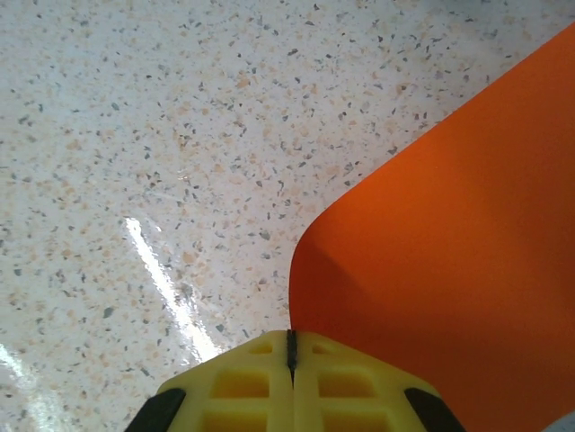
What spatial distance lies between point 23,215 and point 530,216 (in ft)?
0.67

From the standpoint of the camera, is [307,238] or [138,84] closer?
[307,238]

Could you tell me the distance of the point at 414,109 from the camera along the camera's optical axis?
13.6 cm

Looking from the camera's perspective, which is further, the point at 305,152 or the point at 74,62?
the point at 74,62

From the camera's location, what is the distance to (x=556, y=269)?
0.367ft

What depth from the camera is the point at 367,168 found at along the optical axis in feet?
0.44

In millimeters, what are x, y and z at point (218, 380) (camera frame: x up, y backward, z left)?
(-31, -69, 14)

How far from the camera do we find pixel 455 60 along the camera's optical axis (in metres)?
0.14

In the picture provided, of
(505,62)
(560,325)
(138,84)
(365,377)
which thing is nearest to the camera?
(365,377)

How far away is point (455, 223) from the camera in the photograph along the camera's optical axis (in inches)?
4.65

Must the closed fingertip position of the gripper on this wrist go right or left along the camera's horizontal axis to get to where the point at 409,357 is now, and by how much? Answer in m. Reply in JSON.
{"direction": "right", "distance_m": 0.038}

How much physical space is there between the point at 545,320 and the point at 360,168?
7.9 cm

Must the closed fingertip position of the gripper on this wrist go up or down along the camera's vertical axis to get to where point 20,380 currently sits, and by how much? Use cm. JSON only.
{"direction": "down", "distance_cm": 3.3}

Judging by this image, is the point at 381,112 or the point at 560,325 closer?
the point at 560,325

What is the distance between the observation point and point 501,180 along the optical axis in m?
0.12

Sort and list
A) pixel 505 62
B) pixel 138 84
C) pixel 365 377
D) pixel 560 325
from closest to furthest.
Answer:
pixel 365 377
pixel 560 325
pixel 505 62
pixel 138 84

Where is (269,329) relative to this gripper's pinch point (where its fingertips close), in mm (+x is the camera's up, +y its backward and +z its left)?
(-7, -40, 9)

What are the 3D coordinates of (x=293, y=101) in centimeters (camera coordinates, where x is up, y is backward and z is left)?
(4.8, -14.4, -0.2)

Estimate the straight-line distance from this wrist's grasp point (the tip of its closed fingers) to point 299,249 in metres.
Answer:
0.04

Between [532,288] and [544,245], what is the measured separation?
0.048 feet

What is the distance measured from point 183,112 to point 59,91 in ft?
0.21

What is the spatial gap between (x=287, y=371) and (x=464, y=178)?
9.1cm

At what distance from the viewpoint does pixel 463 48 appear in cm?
13.6

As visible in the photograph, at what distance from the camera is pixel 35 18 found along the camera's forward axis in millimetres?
171

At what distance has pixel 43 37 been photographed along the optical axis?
0.553 feet

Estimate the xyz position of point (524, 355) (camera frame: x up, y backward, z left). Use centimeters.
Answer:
(-4.3, -11.0, -7.5)

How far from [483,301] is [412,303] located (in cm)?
2.2
